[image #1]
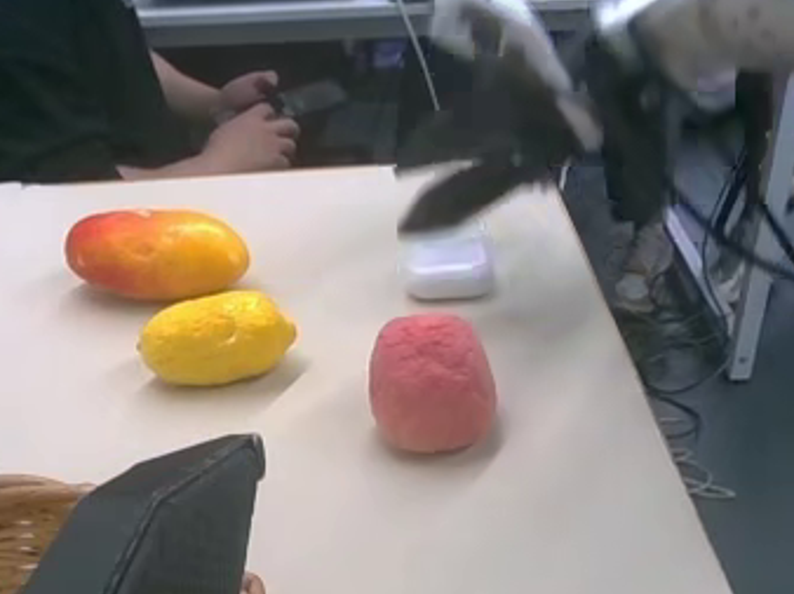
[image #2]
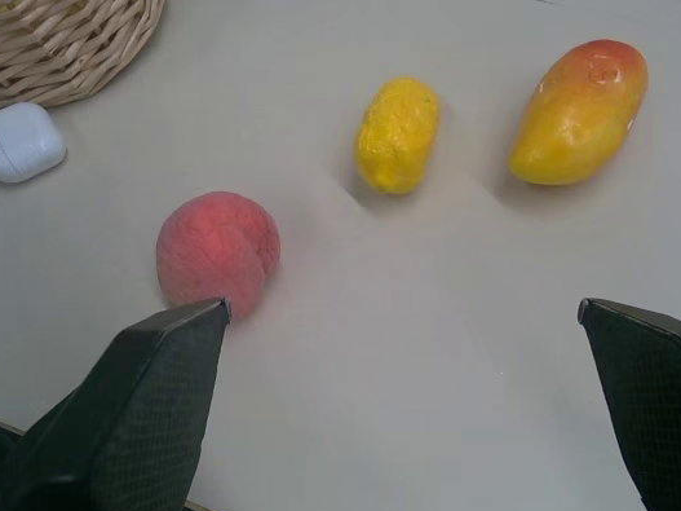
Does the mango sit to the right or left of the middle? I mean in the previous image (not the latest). Left.
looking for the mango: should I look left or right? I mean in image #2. Right.
